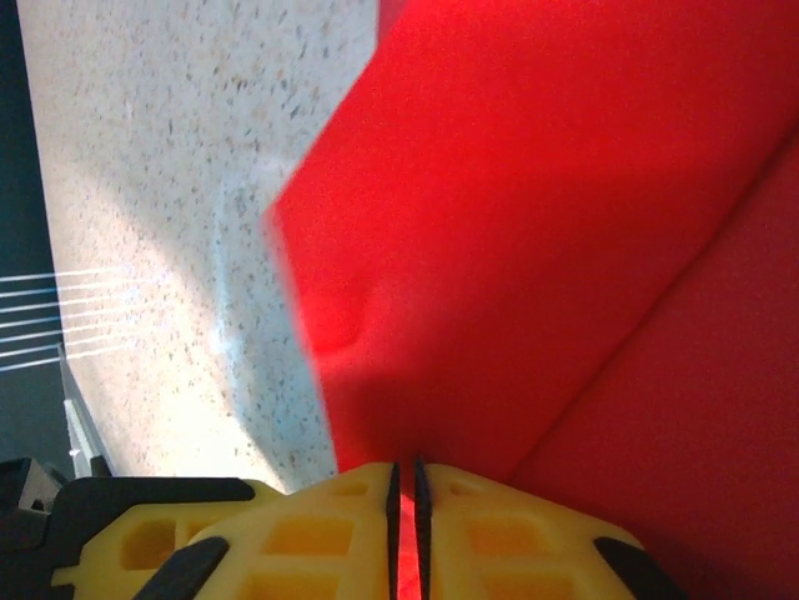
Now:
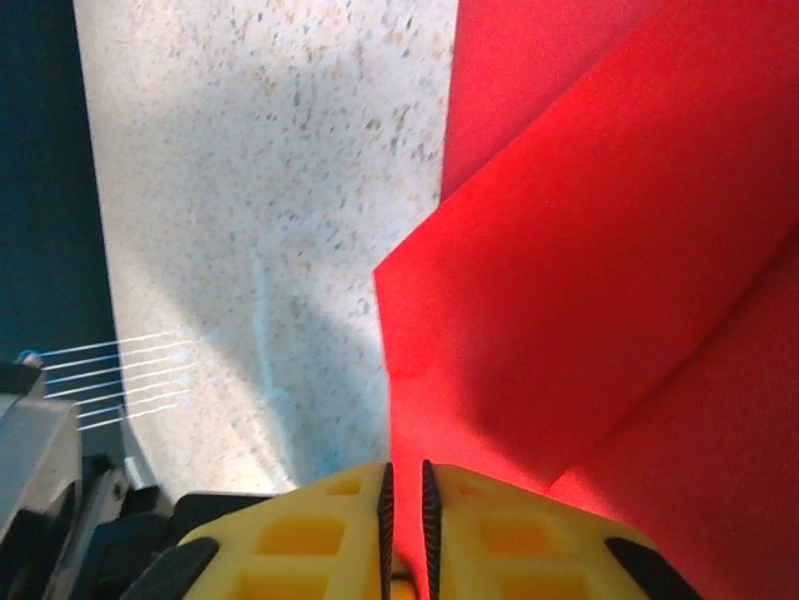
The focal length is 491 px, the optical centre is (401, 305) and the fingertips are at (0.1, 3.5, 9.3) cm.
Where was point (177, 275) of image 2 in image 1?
[113, 185]
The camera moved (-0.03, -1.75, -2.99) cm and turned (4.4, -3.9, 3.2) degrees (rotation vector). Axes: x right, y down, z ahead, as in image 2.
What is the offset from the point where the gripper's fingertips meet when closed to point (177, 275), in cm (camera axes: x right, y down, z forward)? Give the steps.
Match in image 1: (113, 185)
Lens distortion: small
Corrected for the turn = (113, 185) rotated by (-4.4, 3.9, -3.2) degrees = (155, 242)
Shift in y = 242 - 275 = -33 px
Pixels from centre = 242 - 305 = -63 px
Depth = (focal length × move down - pixels from centre × move ahead) / shift = (491 × (-1.75) - (-63) × (-2.99)) / (-33) = (-859.25 - 188.37) / (-33) = -1047.62 / (-33) = 31.7 cm
Right of the camera = (x - centre x) × depth / focal length = (177 - 401) × 31.7 / 491 = -14.5 cm
Down from the camera = (y - centre y) × depth / focal length = (275 - 305) × 31.7 / 491 = -1.9 cm
Offset = (right, down, depth) - fingertips = (-14.5, -1.9, 31.7) - (0.1, 3.5, 9.3) = (-14.6, -5.4, 22.4) cm
Would closing now pinch that exact spot? no
